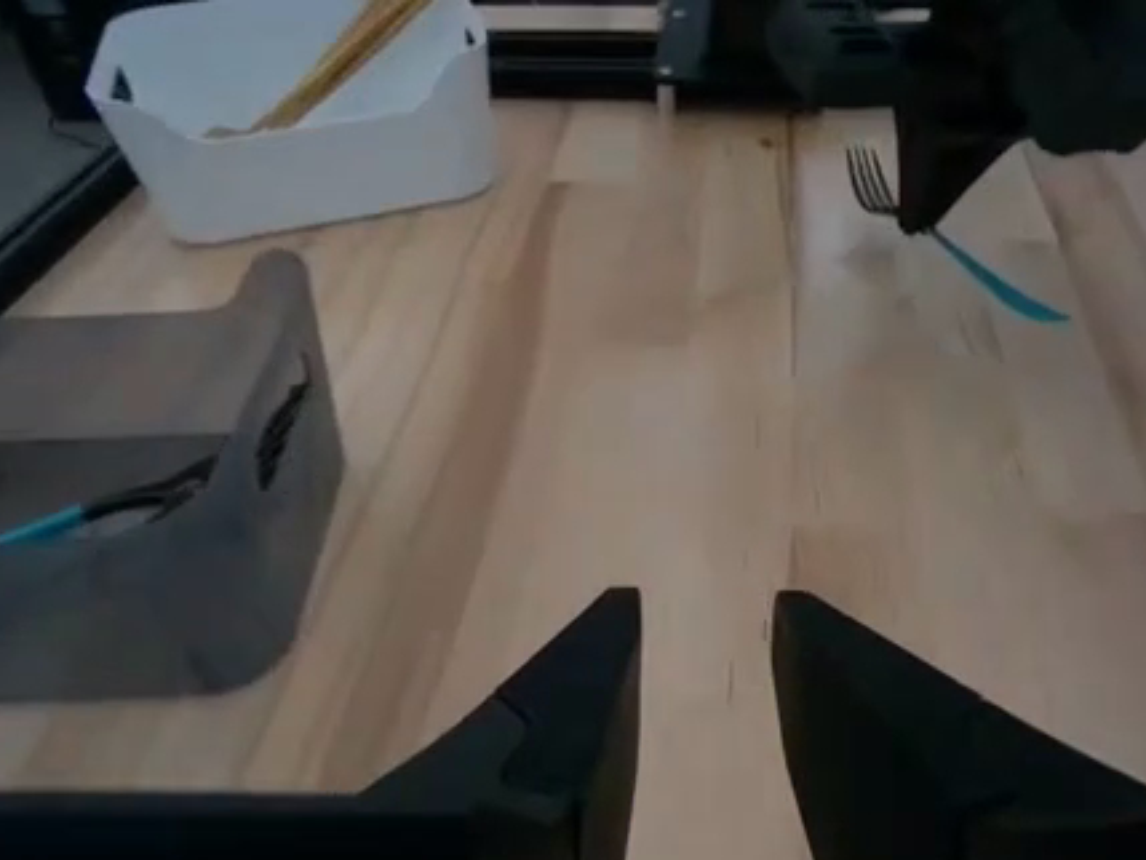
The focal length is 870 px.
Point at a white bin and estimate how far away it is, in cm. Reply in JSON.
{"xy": [388, 148], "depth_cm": 45.0}
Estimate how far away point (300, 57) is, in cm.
50.2
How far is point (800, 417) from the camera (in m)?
0.355
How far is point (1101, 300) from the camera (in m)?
0.406
